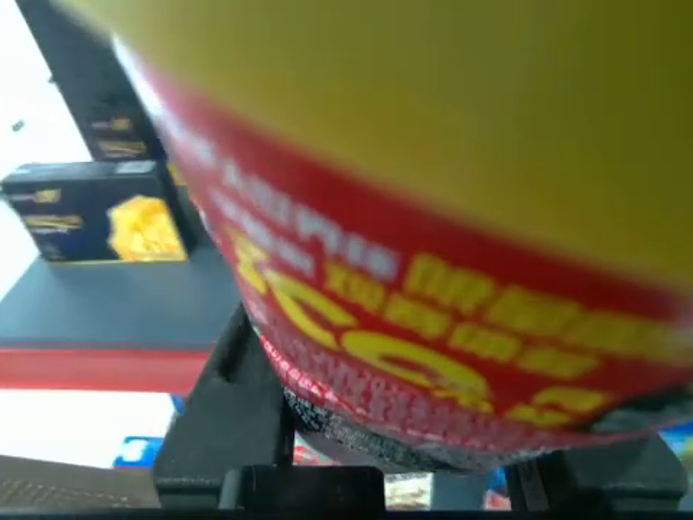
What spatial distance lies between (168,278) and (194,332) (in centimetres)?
8.1

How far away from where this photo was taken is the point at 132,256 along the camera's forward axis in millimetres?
478

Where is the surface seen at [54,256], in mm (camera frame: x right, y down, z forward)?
(-296, -4, 484)

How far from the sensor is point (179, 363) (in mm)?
409

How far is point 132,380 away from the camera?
16.60 inches

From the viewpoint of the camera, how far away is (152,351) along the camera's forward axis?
41.1 cm

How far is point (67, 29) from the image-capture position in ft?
1.631

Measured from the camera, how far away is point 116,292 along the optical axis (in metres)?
0.457

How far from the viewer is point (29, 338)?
1.374 feet

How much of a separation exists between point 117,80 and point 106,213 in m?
0.180

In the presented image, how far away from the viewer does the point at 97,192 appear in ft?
1.409

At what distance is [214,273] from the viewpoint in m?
0.468

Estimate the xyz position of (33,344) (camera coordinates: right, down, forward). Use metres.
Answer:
(-0.271, 0.073, 0.414)

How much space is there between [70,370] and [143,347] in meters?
0.072

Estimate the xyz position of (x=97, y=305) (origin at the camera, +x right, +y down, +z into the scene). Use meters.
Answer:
(-0.232, 0.042, 0.446)
